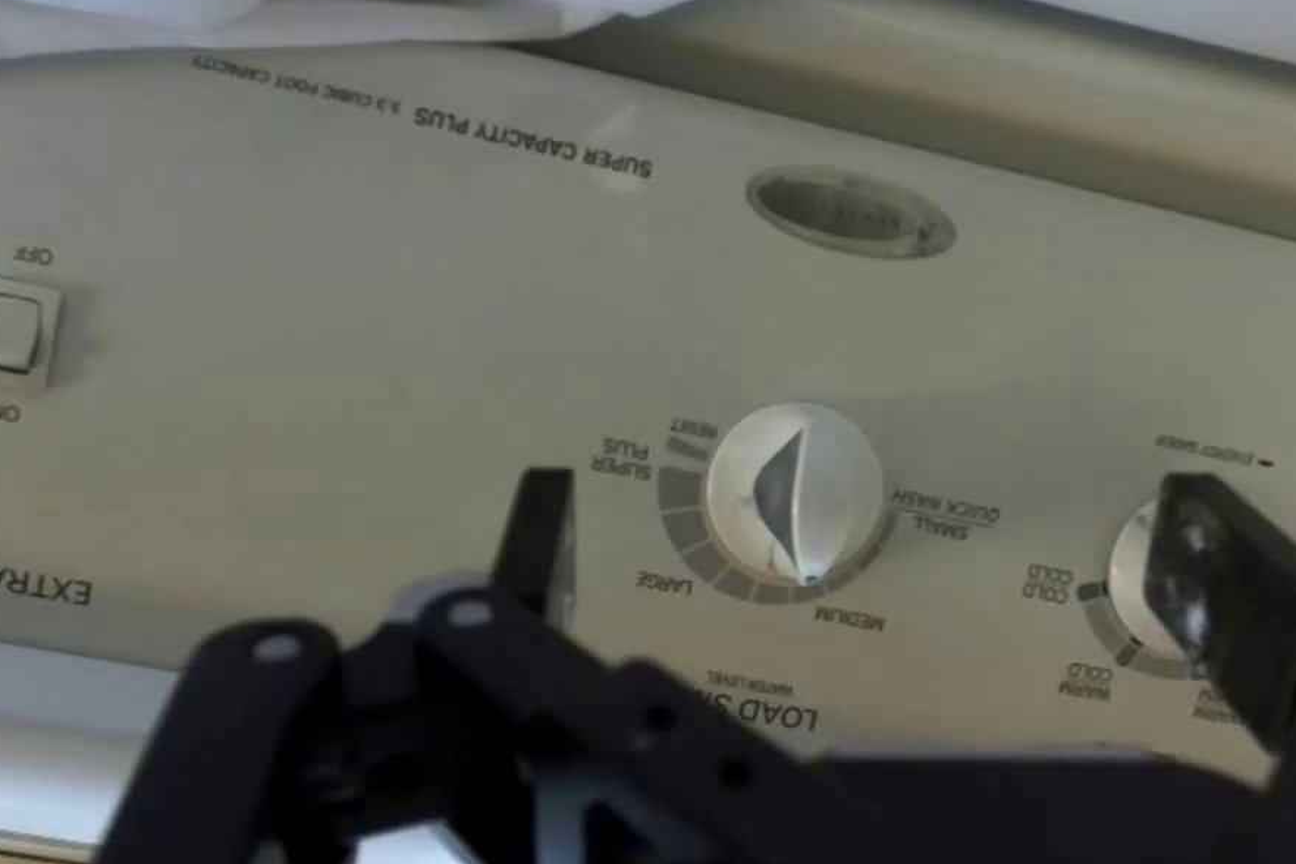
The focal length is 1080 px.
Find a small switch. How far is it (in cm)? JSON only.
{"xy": [11, 323], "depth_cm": 22.1}
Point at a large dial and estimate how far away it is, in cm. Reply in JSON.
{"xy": [794, 473], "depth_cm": 22.4}
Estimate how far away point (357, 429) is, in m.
0.232
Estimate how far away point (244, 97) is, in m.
0.229
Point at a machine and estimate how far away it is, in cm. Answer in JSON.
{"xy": [878, 260], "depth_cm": 24.8}
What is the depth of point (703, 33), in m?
0.258
